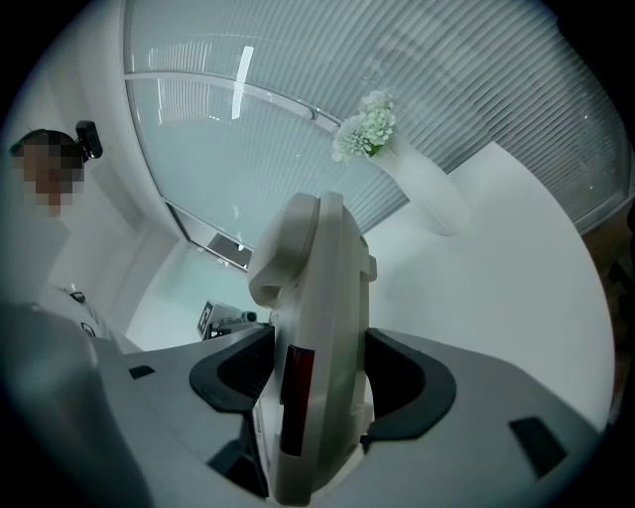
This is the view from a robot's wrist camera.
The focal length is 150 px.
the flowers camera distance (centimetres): 15.3
